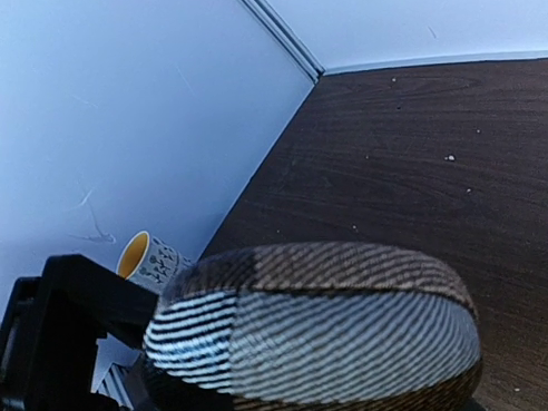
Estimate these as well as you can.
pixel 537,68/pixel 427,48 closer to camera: Pixel 537,68
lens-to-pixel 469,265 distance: 32 cm
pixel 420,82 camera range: 51 cm
